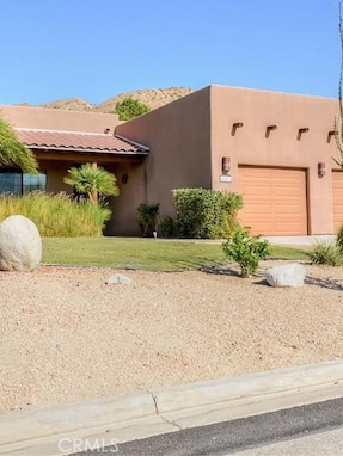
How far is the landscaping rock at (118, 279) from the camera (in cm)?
753.9
